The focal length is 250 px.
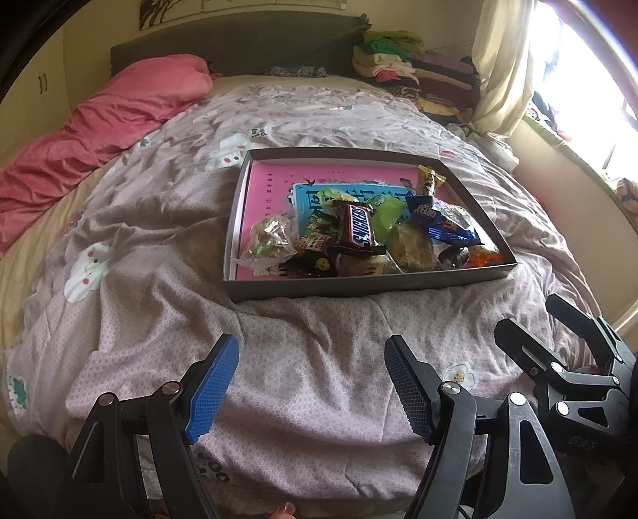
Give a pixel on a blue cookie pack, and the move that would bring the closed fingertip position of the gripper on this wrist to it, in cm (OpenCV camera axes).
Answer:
[449, 224], offset (12.3, -7.9, 6.6)

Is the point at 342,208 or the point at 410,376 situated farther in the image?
the point at 342,208

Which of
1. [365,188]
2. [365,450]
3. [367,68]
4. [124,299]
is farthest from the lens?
[367,68]

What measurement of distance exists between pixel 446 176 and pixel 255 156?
293mm

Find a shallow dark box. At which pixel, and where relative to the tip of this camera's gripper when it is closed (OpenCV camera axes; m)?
[359, 286], offset (0.036, -0.025, 0.062)

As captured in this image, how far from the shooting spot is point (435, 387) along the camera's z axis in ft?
0.24

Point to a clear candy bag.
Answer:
(269, 240)

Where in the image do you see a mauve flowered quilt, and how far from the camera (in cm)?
(160, 280), 17.8 cm

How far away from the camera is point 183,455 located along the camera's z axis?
1.72 inches

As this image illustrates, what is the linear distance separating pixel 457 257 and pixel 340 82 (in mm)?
1519

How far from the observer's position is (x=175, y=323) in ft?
0.54

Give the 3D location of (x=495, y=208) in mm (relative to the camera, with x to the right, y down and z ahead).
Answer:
(293, -104, 307)

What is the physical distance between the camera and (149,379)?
134mm

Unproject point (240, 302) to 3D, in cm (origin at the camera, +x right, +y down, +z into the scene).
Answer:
(-5.9, 2.3, 19.0)

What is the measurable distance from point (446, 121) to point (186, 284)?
190.3 cm

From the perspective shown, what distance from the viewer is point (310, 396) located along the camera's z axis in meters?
0.16

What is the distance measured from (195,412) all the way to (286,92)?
3.082 ft

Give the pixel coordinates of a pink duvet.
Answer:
[100, 128]

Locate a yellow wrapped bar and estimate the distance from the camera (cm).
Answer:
(429,180), 26.3 cm

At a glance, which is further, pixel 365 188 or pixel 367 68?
pixel 367 68

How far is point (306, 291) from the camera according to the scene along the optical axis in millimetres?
190

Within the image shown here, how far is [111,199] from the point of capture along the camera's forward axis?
0.837 feet

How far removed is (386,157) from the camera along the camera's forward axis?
13.38 inches
